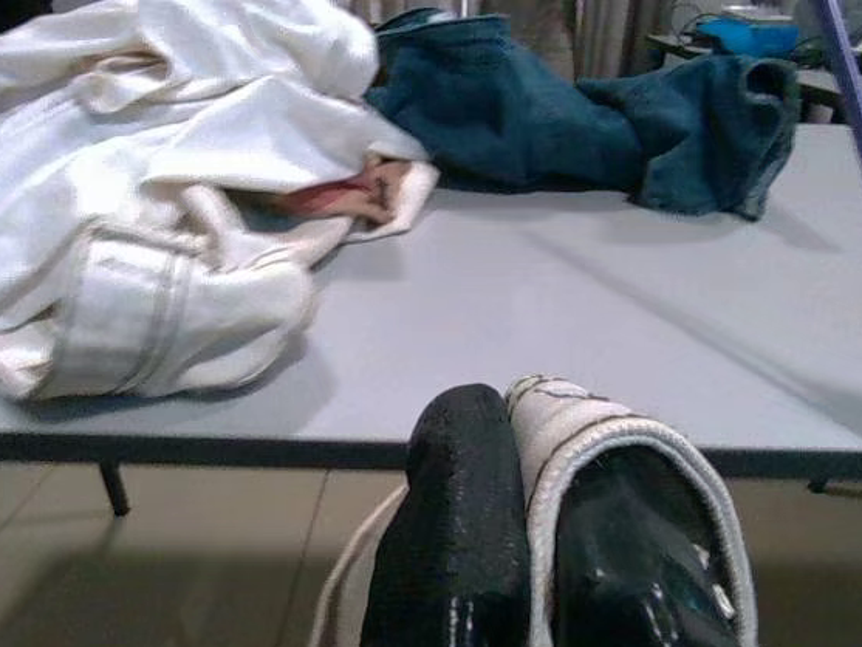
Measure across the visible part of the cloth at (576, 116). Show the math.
True size ≈ 30.5 cm
Edge pixels: (383, 85), (789, 151)
Size in pixels = sqrt((789 - 383)^2 + (151 - 85)^2) = 411 px
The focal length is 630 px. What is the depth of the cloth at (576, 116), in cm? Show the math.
Distance from the camera = focal length * true size / size in pixels = 630 * 30.5 / 411 = 46.8 cm
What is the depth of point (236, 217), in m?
0.336
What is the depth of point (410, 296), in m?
0.347
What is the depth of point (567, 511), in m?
0.064
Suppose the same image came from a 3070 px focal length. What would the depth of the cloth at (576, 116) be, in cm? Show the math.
Distance from the camera = focal length * true size / size in pixels = 3070 * 30.5 / 411 = 227.8 cm
